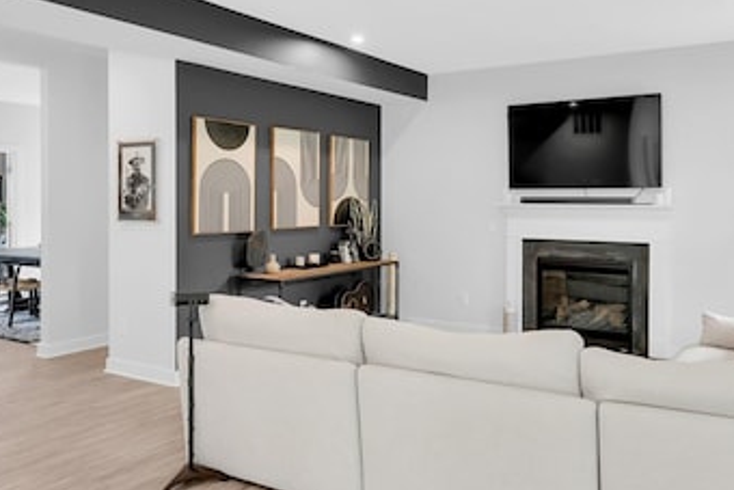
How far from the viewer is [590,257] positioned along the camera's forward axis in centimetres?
560

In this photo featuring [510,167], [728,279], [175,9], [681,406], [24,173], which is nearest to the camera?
[681,406]

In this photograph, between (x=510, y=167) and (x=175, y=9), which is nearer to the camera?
(x=175, y=9)

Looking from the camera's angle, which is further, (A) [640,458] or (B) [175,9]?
(B) [175,9]

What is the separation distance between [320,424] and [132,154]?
121 inches

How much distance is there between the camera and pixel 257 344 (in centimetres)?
320

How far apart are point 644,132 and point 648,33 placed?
0.91 m

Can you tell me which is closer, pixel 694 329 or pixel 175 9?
pixel 175 9

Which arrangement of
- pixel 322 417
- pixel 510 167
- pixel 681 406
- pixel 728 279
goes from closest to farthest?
pixel 681 406 → pixel 322 417 → pixel 728 279 → pixel 510 167

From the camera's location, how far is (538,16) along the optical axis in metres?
4.27

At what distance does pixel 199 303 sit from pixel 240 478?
0.85 m

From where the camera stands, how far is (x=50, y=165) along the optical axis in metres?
5.85

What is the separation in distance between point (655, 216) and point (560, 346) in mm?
3398

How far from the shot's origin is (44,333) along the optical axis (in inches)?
235

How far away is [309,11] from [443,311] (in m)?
3.45

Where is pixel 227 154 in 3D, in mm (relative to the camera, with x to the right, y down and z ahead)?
(-1082, -734, 5280)

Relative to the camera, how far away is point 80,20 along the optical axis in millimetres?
3652

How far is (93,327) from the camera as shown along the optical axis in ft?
20.7

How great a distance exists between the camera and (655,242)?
5.26 metres

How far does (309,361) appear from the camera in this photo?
9.73ft

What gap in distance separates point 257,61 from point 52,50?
2.23m

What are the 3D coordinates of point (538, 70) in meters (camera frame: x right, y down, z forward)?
(1.61, -1.63, 5.84)

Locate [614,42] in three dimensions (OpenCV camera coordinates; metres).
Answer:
(1.98, -1.63, 4.95)
